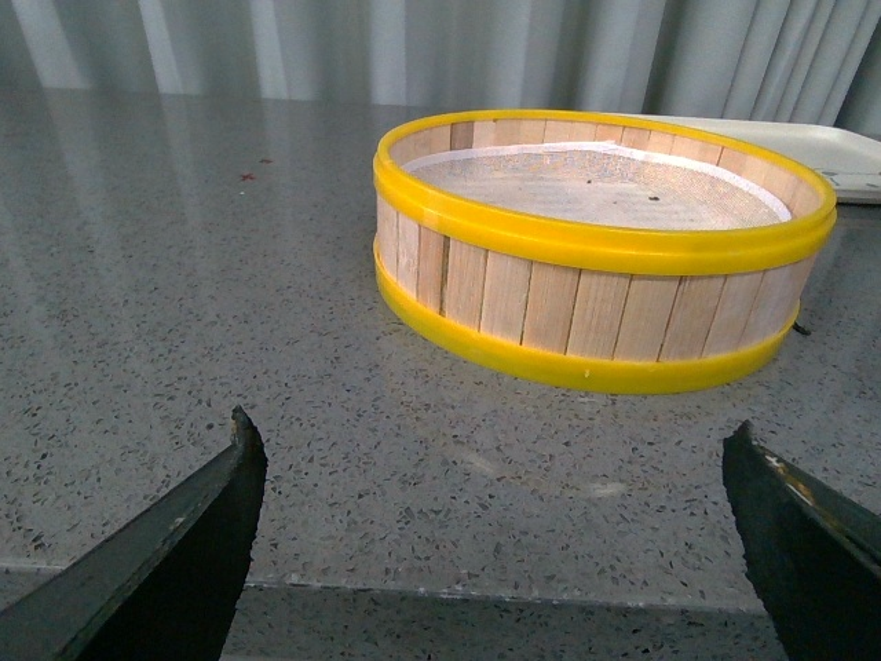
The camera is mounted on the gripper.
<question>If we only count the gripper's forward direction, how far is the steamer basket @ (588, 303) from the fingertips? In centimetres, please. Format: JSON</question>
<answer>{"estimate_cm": 10.5}</answer>
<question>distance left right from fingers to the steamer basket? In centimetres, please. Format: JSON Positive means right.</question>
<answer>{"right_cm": 4.6}</answer>
